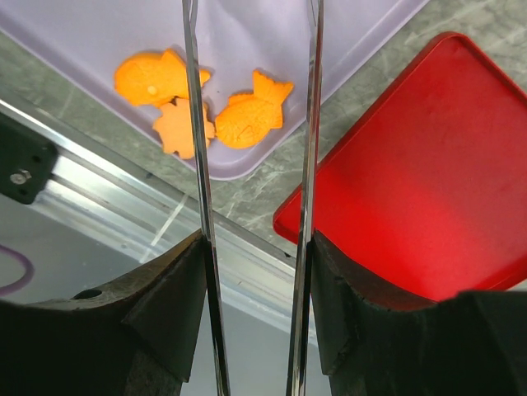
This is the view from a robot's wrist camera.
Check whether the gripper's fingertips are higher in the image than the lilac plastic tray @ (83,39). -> No.
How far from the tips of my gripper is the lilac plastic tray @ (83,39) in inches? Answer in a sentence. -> The lilac plastic tray is located 7.1 in from the end effector's fingertips.
